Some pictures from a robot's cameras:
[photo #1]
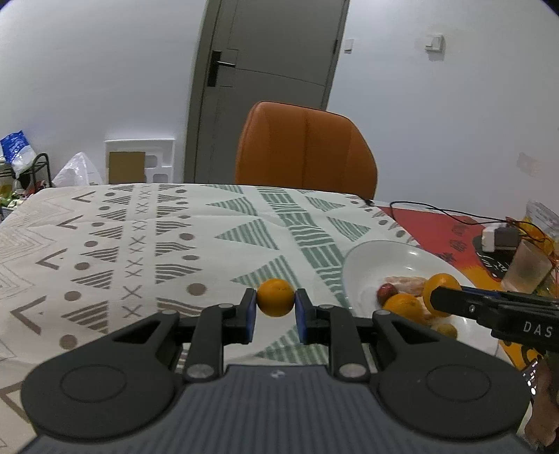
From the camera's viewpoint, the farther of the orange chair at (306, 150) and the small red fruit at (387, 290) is the orange chair.
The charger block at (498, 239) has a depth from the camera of 17.3 in.
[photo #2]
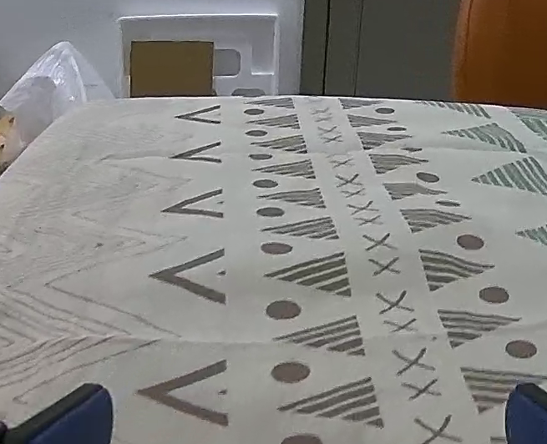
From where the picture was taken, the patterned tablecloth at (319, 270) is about 14.0 in away.
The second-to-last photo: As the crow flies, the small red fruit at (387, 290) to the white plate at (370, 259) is 2.0 in.
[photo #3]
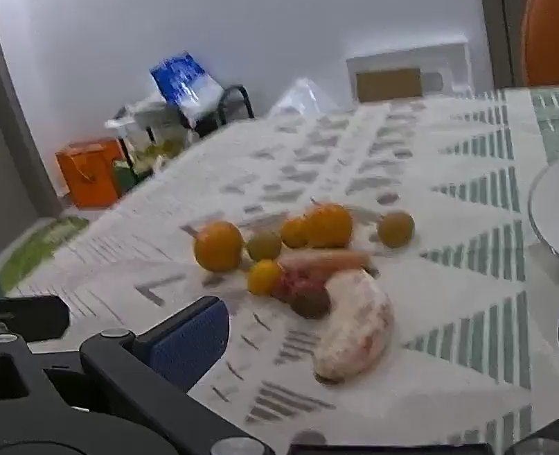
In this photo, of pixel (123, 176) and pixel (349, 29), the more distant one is pixel (123, 176).
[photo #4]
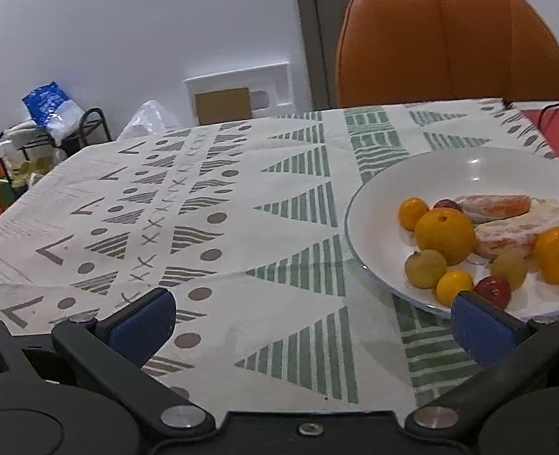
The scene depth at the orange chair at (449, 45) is 29.5 in.
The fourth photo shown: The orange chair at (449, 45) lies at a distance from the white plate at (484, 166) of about 21.0 in.
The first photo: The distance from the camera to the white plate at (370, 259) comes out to 11.5 in.
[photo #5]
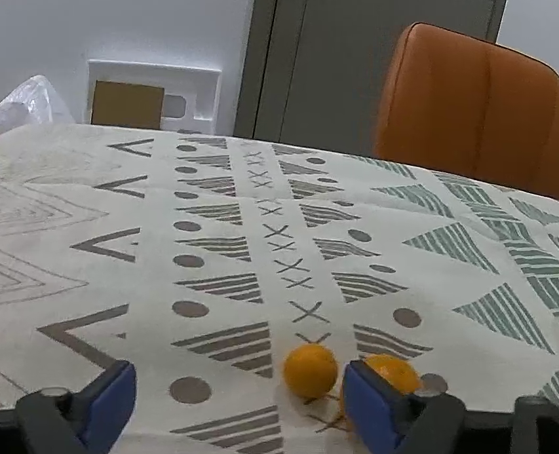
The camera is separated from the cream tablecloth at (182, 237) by 12.2 in.
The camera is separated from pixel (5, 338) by 7.8 in.
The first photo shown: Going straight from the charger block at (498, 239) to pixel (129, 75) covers 70.4 in.
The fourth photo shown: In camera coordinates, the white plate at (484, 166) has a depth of 13.4 in.
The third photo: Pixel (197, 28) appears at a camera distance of 80.6 in.
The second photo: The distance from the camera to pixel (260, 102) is 23.2 in.
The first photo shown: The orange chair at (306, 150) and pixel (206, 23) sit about 44.4 in from each other.
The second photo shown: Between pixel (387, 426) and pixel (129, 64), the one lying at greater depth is pixel (129, 64).
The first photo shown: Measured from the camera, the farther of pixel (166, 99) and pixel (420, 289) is pixel (166, 99).
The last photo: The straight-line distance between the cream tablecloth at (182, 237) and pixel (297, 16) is 55.2 in.
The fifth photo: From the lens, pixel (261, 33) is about 60.2 in away.
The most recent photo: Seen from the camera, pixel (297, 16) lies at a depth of 59.7 in.
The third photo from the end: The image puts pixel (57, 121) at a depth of 106.7 in.
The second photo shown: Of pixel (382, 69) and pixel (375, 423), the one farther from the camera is pixel (382, 69).
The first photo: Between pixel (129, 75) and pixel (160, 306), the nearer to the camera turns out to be pixel (160, 306).
